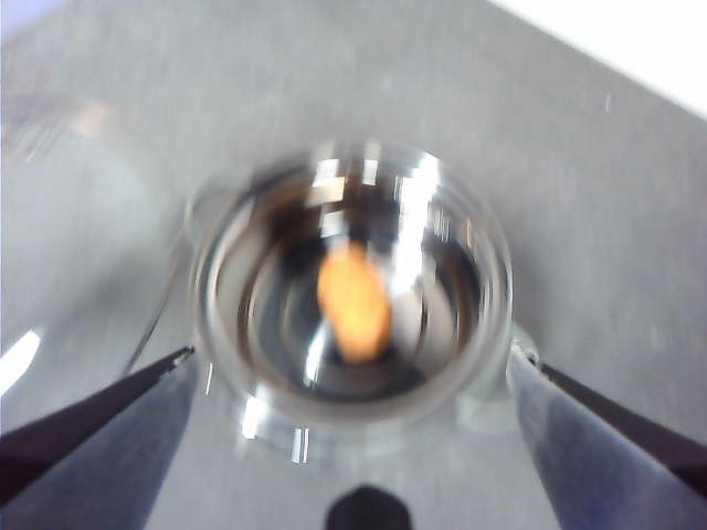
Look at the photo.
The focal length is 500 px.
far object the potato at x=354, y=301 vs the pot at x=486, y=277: the potato
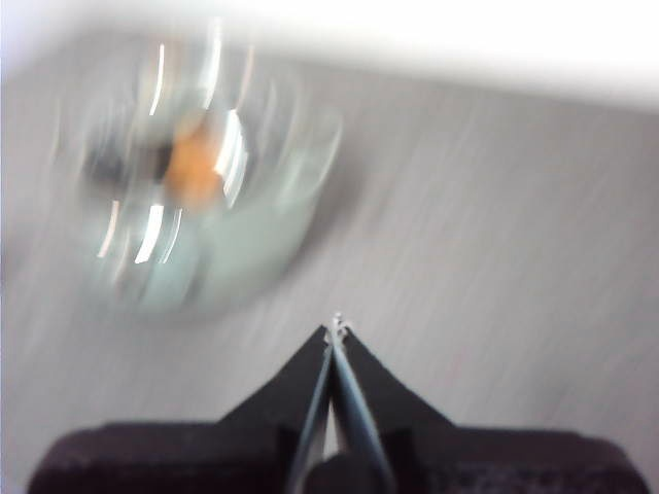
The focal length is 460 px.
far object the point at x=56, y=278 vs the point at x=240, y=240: the point at x=56, y=278
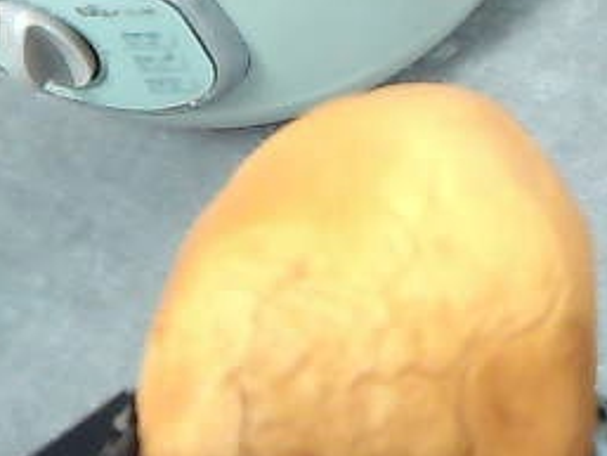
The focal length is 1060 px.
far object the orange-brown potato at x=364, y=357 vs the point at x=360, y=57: the point at x=360, y=57
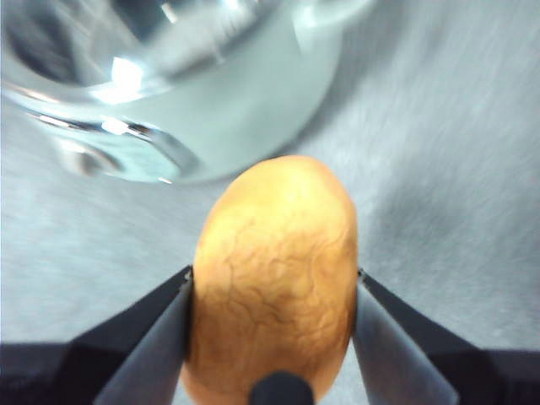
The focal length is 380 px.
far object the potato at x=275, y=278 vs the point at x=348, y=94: the point at x=348, y=94
